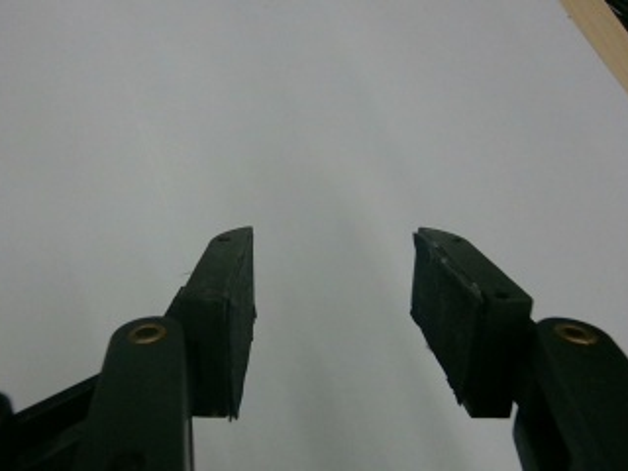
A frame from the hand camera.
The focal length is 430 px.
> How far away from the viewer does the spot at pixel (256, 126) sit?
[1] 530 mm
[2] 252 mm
[2] 252 mm
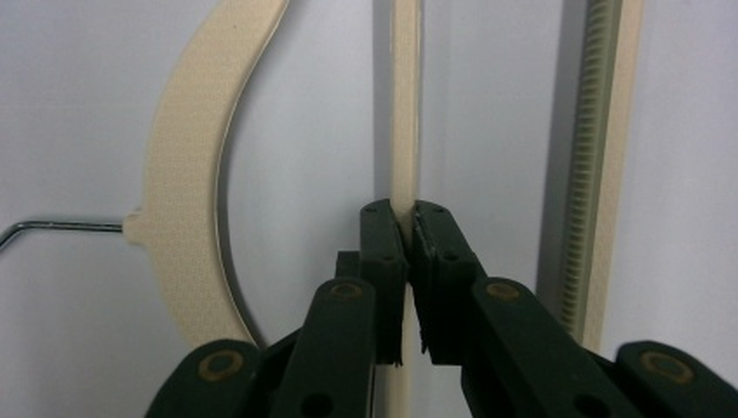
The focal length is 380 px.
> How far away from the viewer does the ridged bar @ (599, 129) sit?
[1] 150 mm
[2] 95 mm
[2] 95 mm
